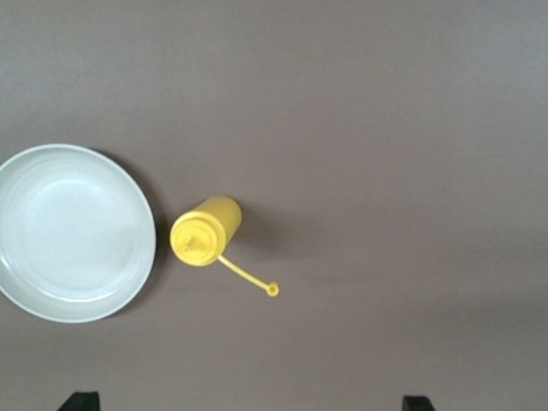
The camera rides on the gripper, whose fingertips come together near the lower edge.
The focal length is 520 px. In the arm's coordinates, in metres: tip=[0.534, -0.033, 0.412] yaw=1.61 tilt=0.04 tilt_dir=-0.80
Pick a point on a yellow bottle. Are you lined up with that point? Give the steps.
Yellow bottle: at (204, 230)
Spot straight below the gripper: (286, 221)
Error right in the picture: about -0.064 m
Error up in the picture: about 0.015 m
Picture right, in the arm's axes = (cos(yaw), sin(yaw)) = (cos(1.61), sin(1.61)) = (-0.039, 0.999)
Picture up, in the arm's axes = (-sin(yaw), cos(yaw)) = (-0.999, -0.039)
Move = error right * picture right + error up * picture up = -0.064 * (-0.039, 0.999) + 0.015 * (-0.999, -0.039) = (-0.012, -0.065) m
New position = tip + move = (0.534, -0.033) + (-0.012, -0.065) = (0.522, -0.098) m
Distance to move = sqrt((-0.012)^2 + (-0.065)^2) = 0.066 m
Lined up (within 0.02 m)? 0.066 >= 0.02, so no
